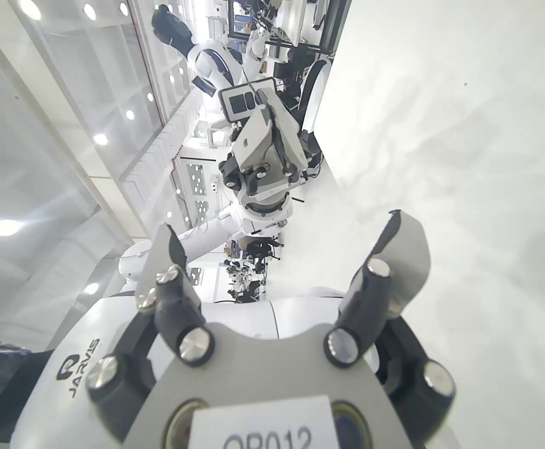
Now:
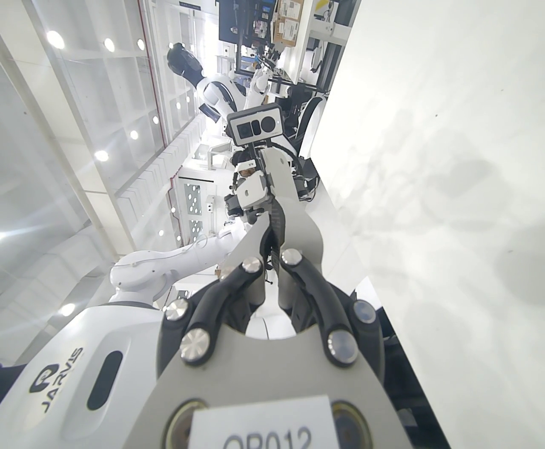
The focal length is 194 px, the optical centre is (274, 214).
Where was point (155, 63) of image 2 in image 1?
[142, 31]
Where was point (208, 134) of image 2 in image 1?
[206, 109]
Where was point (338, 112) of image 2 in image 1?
[344, 82]
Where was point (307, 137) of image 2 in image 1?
[310, 107]
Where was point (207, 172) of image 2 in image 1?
[208, 151]
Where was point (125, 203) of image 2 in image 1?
[131, 187]
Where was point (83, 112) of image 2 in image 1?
[75, 93]
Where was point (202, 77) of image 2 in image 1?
[193, 45]
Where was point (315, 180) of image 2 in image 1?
[320, 155]
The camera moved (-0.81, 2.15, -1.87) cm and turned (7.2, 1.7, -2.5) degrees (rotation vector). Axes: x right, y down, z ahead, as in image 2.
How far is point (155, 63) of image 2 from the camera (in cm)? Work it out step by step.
In image 1: (142, 31)
Lens distortion: small
With the camera's turn undone = (142, 31) rotated by (-7.2, -1.7, 2.5) degrees = (155, 65)
Parallax in y = 65 − 63 = 2 px, too small to triangulate
Depth ≈ 468.5 cm
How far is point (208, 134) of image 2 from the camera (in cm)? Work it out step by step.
In image 1: (206, 109)
Lens distortion: small
With the camera's turn undone = (206, 109) rotated by (-7.2, -1.7, 2.5) degrees = (208, 135)
Parallax in y = 135 − 134 = 1 px, too small to triangulate
Depth ≈ 636.7 cm
